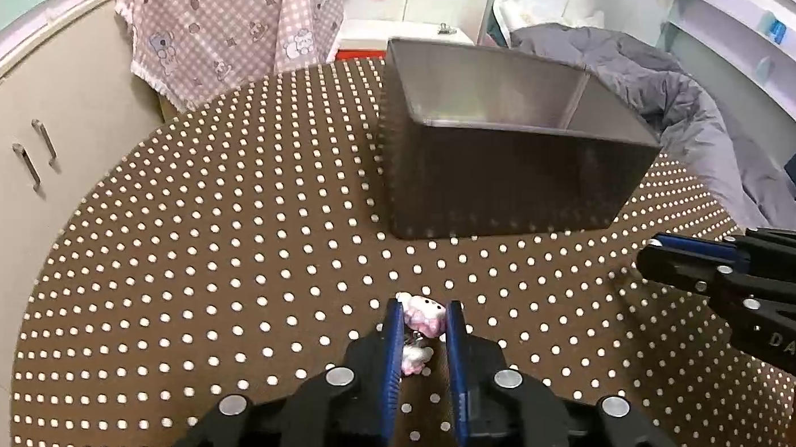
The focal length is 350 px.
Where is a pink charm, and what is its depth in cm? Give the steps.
Position in the image: (423, 315)
Opposite edges: (412, 329), (428, 298)
Apparent size = √((428 - 412)² + (329 - 298)²) = 35 px
Physical size ≈ 1.3 cm
Depth = focal length · physical size / apparent size = 350 · 1.3 / 35 = 13.0 cm
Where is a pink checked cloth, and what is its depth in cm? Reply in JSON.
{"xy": [221, 13], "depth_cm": 62.9}
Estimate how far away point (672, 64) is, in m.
1.210
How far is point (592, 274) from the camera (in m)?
0.178
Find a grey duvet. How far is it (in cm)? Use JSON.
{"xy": [648, 79], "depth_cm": 91.8}
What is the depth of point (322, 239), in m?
0.165
